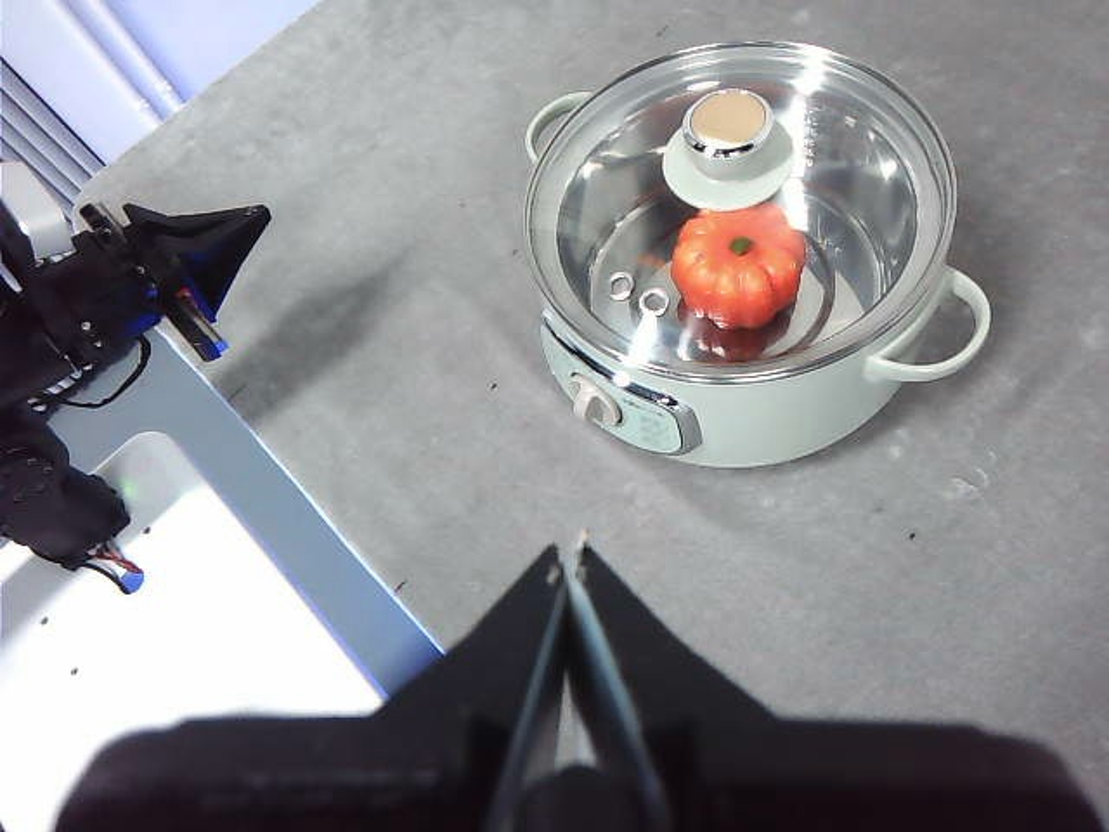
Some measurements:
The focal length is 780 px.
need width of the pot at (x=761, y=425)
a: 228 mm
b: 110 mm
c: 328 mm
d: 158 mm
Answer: a
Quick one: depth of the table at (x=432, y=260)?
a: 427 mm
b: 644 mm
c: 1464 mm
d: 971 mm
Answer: b
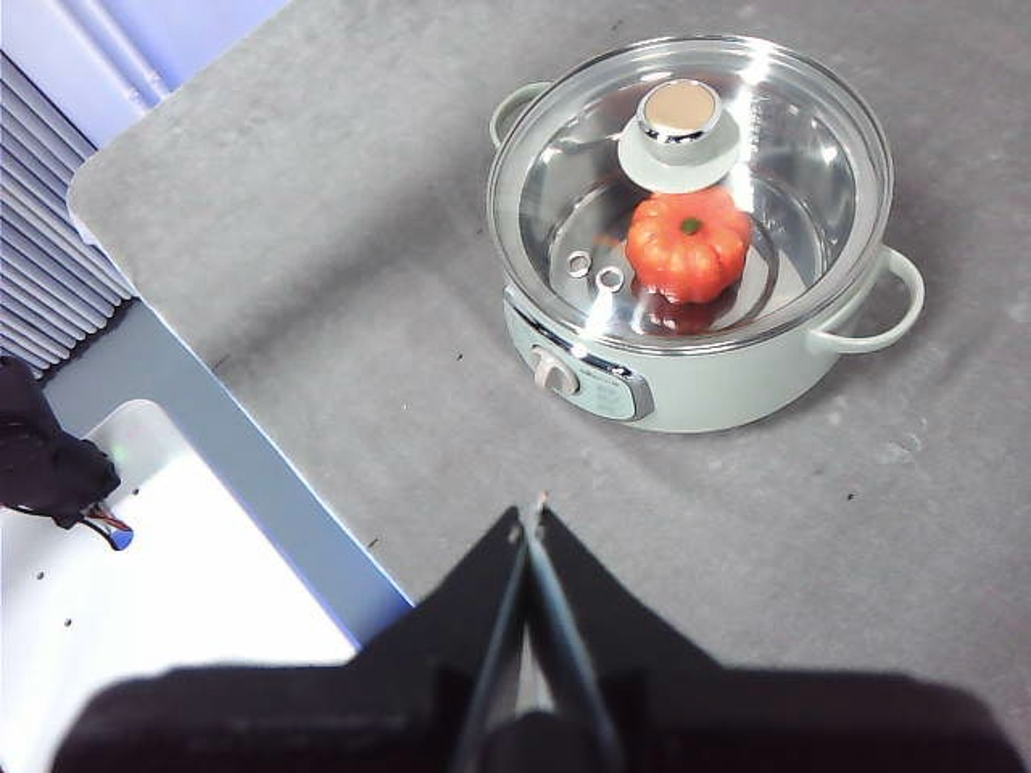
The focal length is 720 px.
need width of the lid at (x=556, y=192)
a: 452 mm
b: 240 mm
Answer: b
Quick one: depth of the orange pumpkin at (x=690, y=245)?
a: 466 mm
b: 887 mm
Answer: a
